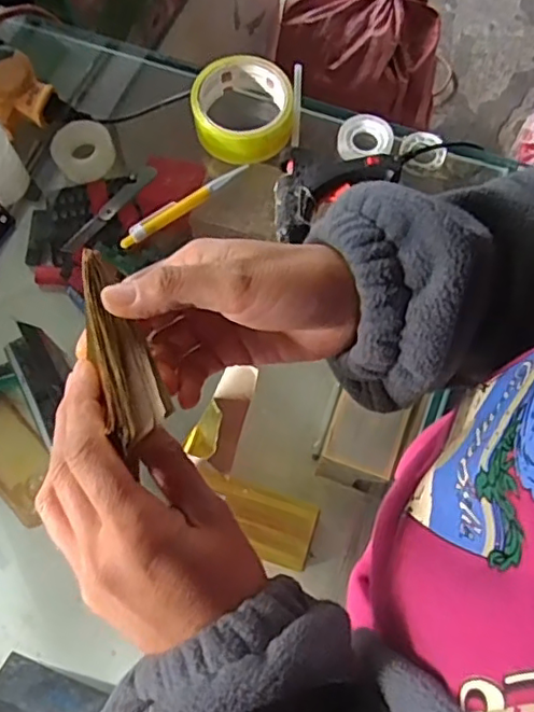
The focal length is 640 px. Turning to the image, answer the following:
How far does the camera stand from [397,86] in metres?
1.191

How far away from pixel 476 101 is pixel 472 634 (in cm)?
163.5

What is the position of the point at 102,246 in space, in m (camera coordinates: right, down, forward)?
(-0.207, -0.138, 0.802)

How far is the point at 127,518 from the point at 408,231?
172 millimetres

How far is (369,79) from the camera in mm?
1222

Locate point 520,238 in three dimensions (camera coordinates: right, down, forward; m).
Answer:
(0.119, -0.055, 0.307)

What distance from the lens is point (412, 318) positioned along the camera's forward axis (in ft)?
0.926

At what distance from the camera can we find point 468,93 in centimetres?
162.3

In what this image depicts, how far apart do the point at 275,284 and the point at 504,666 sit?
16.7 cm

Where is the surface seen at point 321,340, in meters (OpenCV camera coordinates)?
(0.026, -0.007, 0.318)

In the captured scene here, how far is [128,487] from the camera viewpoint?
259 millimetres

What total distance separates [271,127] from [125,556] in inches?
16.61

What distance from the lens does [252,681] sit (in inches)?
9.39

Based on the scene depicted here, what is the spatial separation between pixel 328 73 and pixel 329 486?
867 mm

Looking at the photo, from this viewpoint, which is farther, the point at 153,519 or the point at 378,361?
the point at 378,361

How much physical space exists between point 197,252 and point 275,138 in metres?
0.303

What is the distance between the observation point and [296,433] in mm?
747

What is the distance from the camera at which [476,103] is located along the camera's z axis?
1.601 metres

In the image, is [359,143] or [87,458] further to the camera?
[359,143]

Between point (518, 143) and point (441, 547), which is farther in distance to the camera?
point (518, 143)

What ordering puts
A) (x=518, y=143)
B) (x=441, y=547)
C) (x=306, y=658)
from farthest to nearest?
(x=518, y=143), (x=441, y=547), (x=306, y=658)

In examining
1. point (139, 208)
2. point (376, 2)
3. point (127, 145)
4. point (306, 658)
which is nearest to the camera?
point (306, 658)

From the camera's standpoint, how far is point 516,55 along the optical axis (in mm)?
1630
